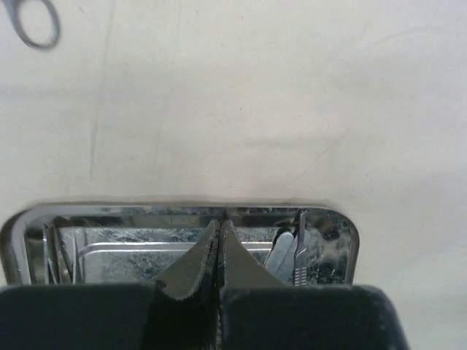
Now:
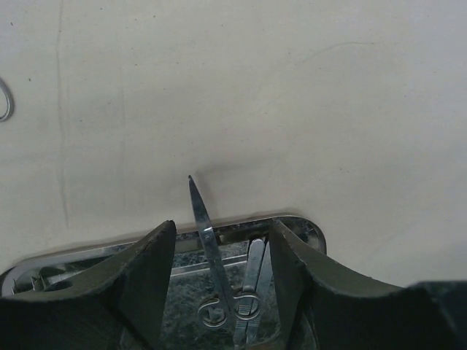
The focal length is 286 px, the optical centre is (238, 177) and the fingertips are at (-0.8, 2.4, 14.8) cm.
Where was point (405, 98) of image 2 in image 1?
out of view
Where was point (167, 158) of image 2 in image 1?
[210, 122]
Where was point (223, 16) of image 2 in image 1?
out of view
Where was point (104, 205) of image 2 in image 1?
[133, 161]
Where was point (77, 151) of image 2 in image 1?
[116, 96]
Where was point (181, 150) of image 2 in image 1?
[227, 115]
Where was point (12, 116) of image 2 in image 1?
[55, 45]
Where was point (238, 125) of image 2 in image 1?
[293, 99]
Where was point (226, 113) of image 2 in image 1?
[284, 83]
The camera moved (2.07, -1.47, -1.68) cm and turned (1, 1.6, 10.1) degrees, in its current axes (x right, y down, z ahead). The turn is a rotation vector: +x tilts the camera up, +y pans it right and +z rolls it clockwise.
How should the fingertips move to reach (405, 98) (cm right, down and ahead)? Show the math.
In image 1: out of view, so can't triangulate
Depth by eye ≈ 20.7 cm
Right of the camera ≈ 12.3 cm
Down from the camera ≈ -5.8 cm
From the fingertips = (right, down, depth) − fingertips = (12.3, -5.8, 20.7) − (-0.8, 2.4, 14.8) = (13.1, -8.2, 5.9) cm
Is that point where the fingertips would close? no
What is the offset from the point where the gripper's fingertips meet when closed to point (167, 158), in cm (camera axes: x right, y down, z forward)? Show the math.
In image 1: (210, 122)
Lens distortion: small
Corrected for the turn = (210, 122) rotated by (-1, -1.6, -10.1) degrees = (193, 133)
Parallax in x = 193 − 167 = 26 px
Pixels from centre = 193 − 238 = -45 px
Depth = (focal length × move right − pixels from centre × move ahead) / parallax = (286 × 2.07 − (-45) × (-1.68)) / 26 = (592.02 − 75.6) / 26 = 516.42 / 26 = 19.9 cm
Right of the camera = (x − centre x) × depth / focal length = (167 − 238) × 19.9 / 286 = -4.9 cm
Down from the camera = (y − centre y) × depth / focal length = (158 − 177) × 19.9 / 286 = -1.3 cm
From the fingertips = (right, down, depth) − fingertips = (-4.9, -1.3, 19.9) − (-0.8, 2.4, 14.8) = (-4.1, -3.7, 5.1) cm
Is that point where the fingertips would close? no
